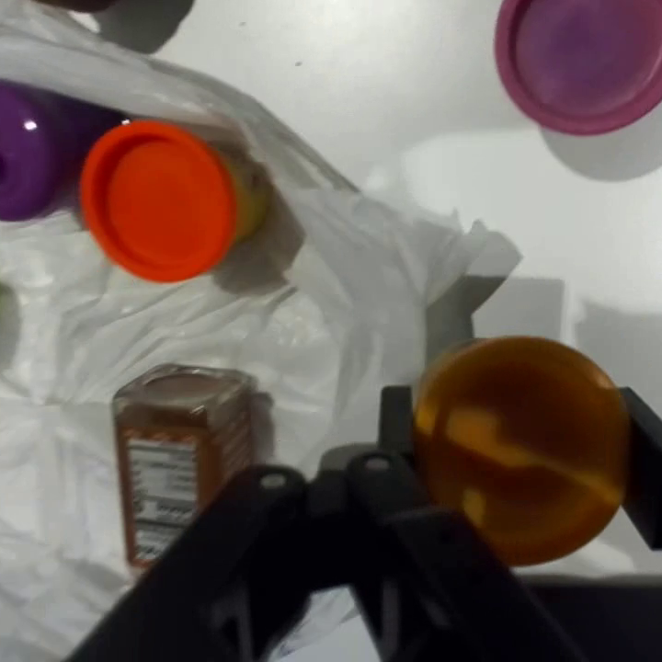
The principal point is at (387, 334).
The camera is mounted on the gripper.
What is the position of the brown jar expressed in the camera frame? Axes: x right, y up, z forward. Answer in mm. [-77, -47, 252]
